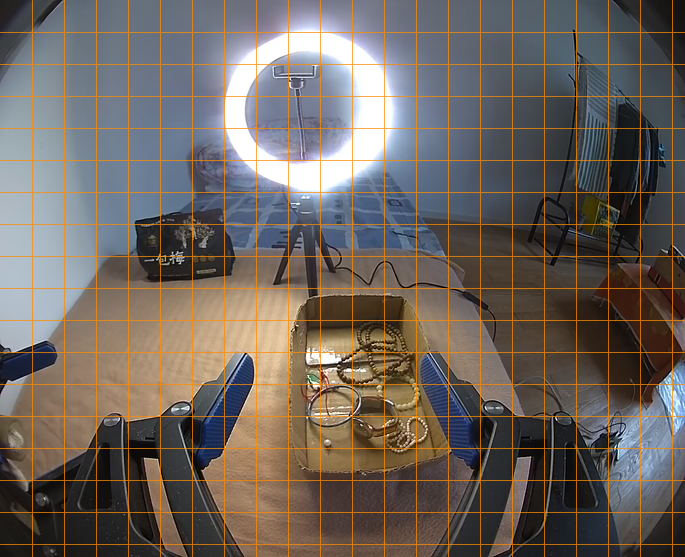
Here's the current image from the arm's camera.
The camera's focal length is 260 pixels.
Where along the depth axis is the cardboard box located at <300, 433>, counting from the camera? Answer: Maybe 10.2 in.
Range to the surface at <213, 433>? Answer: Approximately 2.8 in.
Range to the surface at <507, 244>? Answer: 58.1 in from the camera.
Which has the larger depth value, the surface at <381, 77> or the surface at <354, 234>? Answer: The surface at <354, 234> is farther.
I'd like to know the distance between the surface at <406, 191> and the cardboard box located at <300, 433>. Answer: I'd say 66.2 in.
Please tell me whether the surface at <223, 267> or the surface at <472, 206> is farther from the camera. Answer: The surface at <472, 206> is further.
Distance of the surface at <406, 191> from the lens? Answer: 65.2 in or so.
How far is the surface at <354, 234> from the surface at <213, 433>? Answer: Around 28.4 in.
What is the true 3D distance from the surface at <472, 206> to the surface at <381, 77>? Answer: Around 66.6 in, point to point.
